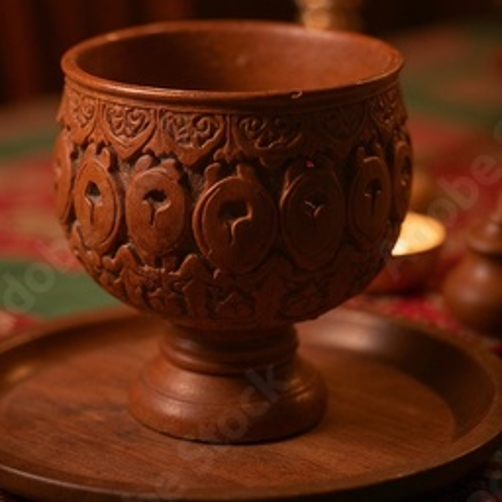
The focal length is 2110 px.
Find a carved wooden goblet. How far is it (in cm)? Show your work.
Location: (232, 202)
Edges: (228, 438), (236, 22)
Apparent size = sqrt((236 - 228)^2 + (438 - 22)^2) = 416 px
Actual size ≈ 14.2 cm
Depth = focal length * actual size / apparent size = 2110 * 14.2 / 416 = 72.0 cm
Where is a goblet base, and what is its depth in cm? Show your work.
Location: (228, 387)
Edges: (130, 387), (324, 387)
Apparent size = 324 - 130 = 194 px
Actual size ≈ 6.9 cm
Depth = focal length * actual size / apparent size = 2110 * 6.9 / 194 = 75.0 cm
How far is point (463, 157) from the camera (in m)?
1.110
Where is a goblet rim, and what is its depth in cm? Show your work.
Location: (234, 93)
Edges: (61, 65), (402, 65)
Apparent size = 402 - 61 = 341 px
Actual size ≈ 11.6 cm
Depth = focal length * actual size / apparent size = 2110 * 11.6 / 341 = 71.8 cm
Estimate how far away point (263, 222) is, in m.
0.704
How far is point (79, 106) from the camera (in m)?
0.731
